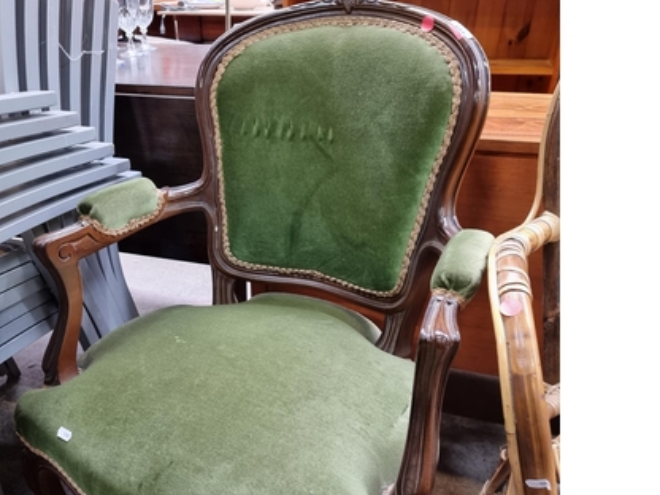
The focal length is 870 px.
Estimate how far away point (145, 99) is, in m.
1.70
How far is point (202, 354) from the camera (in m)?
1.24
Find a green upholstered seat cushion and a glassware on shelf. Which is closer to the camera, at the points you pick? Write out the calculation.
Green upholstered seat cushion: pixel (241, 437), depth ≈ 110.5 cm
Glassware on shelf: pixel (129, 16), depth ≈ 213.4 cm
Comparison: 110.5 < 213.4
Closer: green upholstered seat cushion
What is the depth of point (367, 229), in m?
1.35
